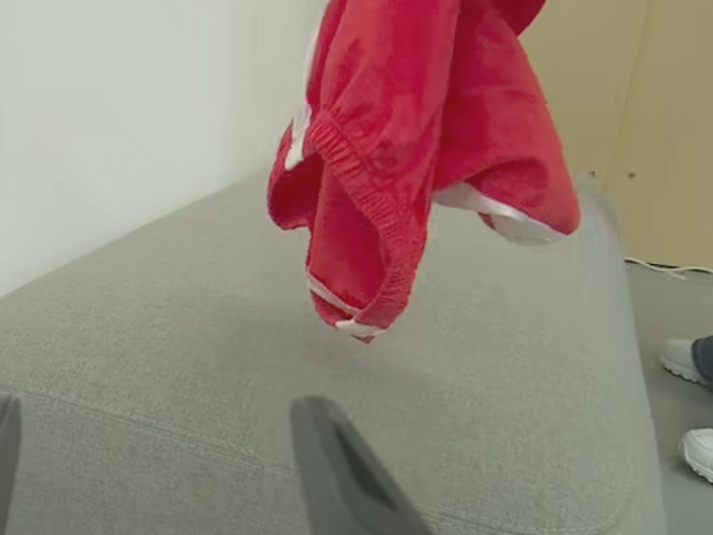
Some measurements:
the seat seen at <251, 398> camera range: 17.2in
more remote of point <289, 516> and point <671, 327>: point <671, 327>
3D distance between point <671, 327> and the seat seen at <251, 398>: 52.8in
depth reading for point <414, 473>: 16.0in
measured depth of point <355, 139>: 14.1in
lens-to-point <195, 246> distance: 26.0in
